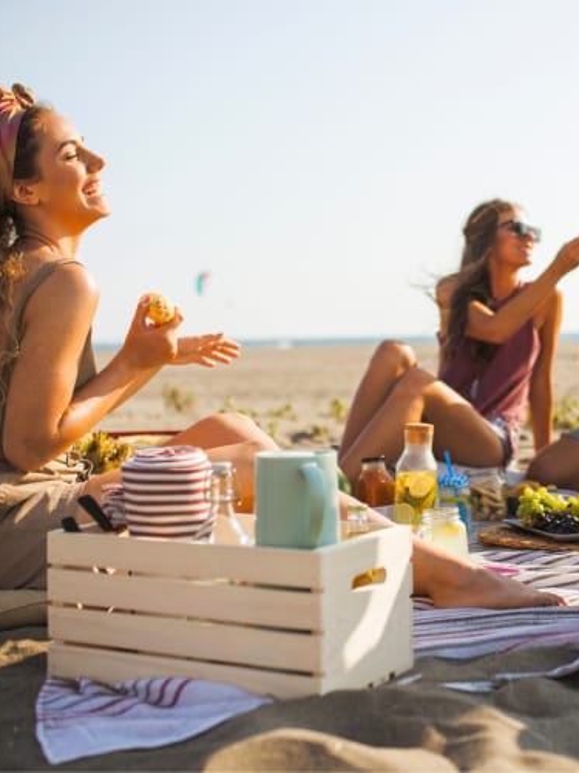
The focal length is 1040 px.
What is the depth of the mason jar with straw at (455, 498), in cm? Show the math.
Edge pixels: (464, 473), (467, 528)
True size ≈ 24.0 cm
Size in pixels = sqrt((467 - 464)^2 + (528 - 473)^2) = 55 px
Distance = focal length * true size / size in pixels = 1040 * 24.0 / 55 = 453.8 cm
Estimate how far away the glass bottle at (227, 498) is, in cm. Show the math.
Edge pixels: (231, 463), (231, 545)
True size ≈ 19.6 cm
Size in pixels = 545 - 463 = 82 px
Distance = focal length * true size / size in pixels = 1040 * 19.6 / 82 = 248.6 cm
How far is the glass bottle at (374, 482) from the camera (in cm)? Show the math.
Edge pixels: (374, 456), (374, 508)
True size ≈ 23.6 cm
Size in pixels = 508 - 456 = 52 px
Distance = focal length * true size / size in pixels = 1040 * 23.6 / 52 = 472.0 cm
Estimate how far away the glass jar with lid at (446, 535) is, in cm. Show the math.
Edge pixels: (455, 506), (455, 557)
True size ≈ 18.8 cm
Size in pixels = 557 - 506 = 51 px
Distance = focal length * true size / size in pixels = 1040 * 18.8 / 51 = 383.4 cm
